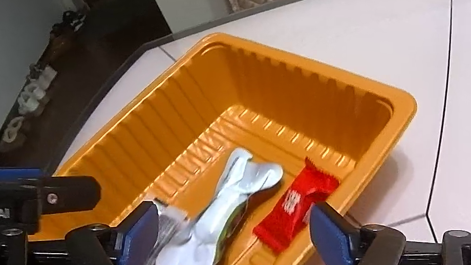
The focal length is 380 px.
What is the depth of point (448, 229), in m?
0.225
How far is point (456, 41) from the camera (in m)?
0.342
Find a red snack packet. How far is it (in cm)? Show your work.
Pixel: (313, 185)
Opposite edges: (267, 245), (322, 171)
Apparent size = √((322 - 267)² + (245 - 171)²) = 92 px
Physical size ≈ 6.5 cm
Distance = focal length · physical size / apparent size = 380 · 6.5 / 92 = 26.8 cm
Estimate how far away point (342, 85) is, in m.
0.264
